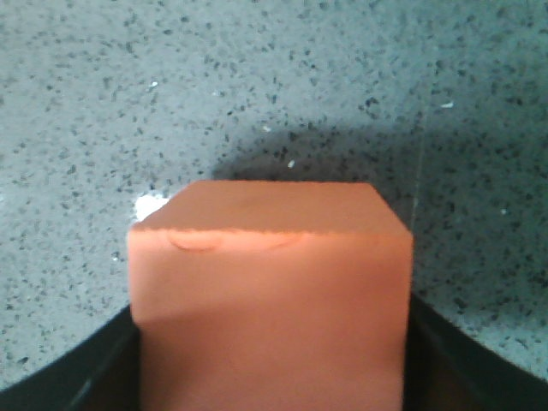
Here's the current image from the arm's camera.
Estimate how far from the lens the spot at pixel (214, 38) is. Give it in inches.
Around 5.6 inches
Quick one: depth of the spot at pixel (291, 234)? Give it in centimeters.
Around 8.6 centimeters
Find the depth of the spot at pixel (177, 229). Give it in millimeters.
Around 89 millimeters
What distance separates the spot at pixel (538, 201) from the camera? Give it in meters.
Around 0.135 meters
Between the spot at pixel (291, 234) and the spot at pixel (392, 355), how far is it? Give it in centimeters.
Around 3.3 centimeters
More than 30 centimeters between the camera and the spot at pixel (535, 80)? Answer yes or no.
No
